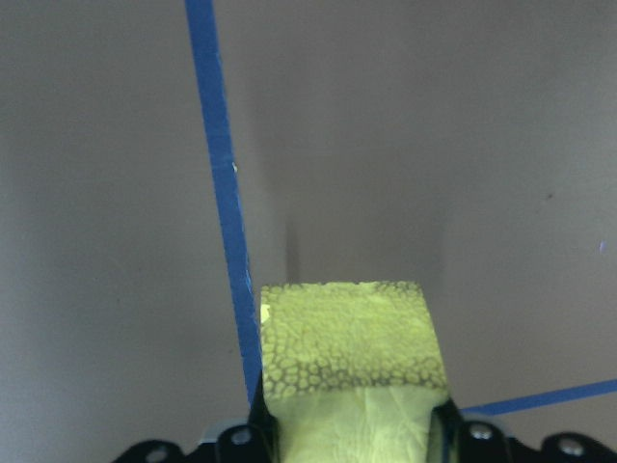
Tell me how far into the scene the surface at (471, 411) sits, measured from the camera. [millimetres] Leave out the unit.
262
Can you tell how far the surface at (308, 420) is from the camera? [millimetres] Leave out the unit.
130
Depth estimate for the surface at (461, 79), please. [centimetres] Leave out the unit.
18.9
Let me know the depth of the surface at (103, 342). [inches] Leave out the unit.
8.2
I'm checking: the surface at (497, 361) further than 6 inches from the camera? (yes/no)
yes
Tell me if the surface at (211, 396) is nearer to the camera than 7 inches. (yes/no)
no
